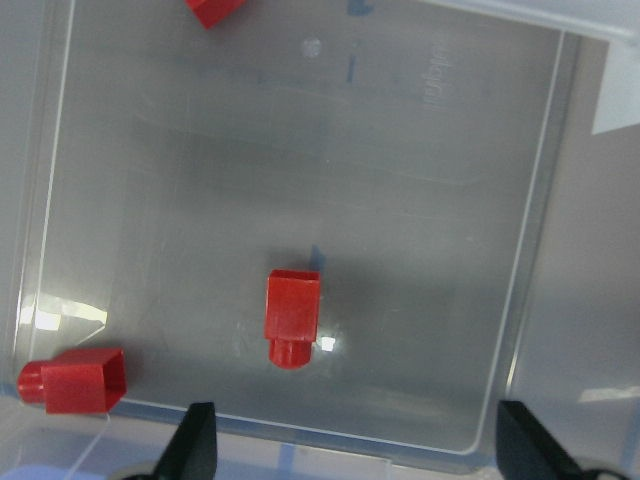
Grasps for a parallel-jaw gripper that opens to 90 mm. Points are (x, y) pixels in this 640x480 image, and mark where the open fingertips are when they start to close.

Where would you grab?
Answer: [[251, 309], [334, 316]]

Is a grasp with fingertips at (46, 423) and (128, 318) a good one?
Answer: Yes

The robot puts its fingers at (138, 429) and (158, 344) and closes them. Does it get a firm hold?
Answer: No

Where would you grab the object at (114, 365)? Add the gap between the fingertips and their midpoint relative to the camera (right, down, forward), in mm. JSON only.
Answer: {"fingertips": [[80, 425], [82, 318]], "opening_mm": 72, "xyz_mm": [-157, 86, 298]}

